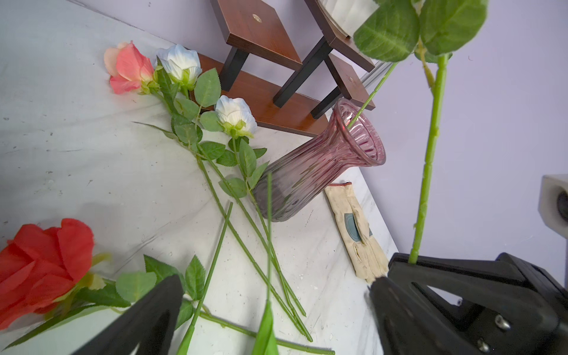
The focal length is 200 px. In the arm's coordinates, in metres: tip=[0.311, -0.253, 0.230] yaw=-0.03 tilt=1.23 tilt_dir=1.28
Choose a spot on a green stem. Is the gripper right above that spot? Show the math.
Green stem: at (442, 61)
Going straight down, the gripper lands at: (170, 322)
Error right in the picture: about 0.023 m
Error up in the picture: about 0.075 m
Picture right, in the arm's axes = (cos(yaw), sin(yaw)) = (cos(-0.03), sin(-0.03)) = (1.000, -0.030)
Picture up, in the arm's axes = (-sin(yaw), cos(yaw)) = (0.030, 1.000)
Move = error right * picture right + error up * picture up = 0.023 * (1.000, -0.030) + 0.075 * (0.030, 1.000) = (0.025, 0.074) m
Goal = tip + move = (0.311, -0.253) + (0.025, 0.074) = (0.336, -0.179) m
Length of the move = sqrt(0.025^2 + 0.074^2) = 0.078 m
Lined up (within 0.02 m)? 0.078 >= 0.02, so no
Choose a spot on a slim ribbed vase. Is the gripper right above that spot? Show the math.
Slim ribbed vase: at (312, 165)
Going straight down, the gripper lands at: (170, 322)
Error right in the picture: about 0.102 m
Error up in the picture: about 0.168 m
Picture right, in the arm's axes = (cos(yaw), sin(yaw)) = (cos(-0.03), sin(-0.03)) = (1.000, -0.030)
Picture up, in the arm's axes = (-sin(yaw), cos(yaw)) = (0.030, 1.000)
Move = error right * picture right + error up * picture up = 0.102 * (1.000, -0.030) + 0.168 * (0.030, 1.000) = (0.107, 0.165) m
Goal = tip + move = (0.311, -0.253) + (0.107, 0.165) = (0.418, -0.088) m
Length of the move = sqrt(0.107^2 + 0.165^2) = 0.197 m
Lined up (within 0.02 m)? 0.197 >= 0.02, so no
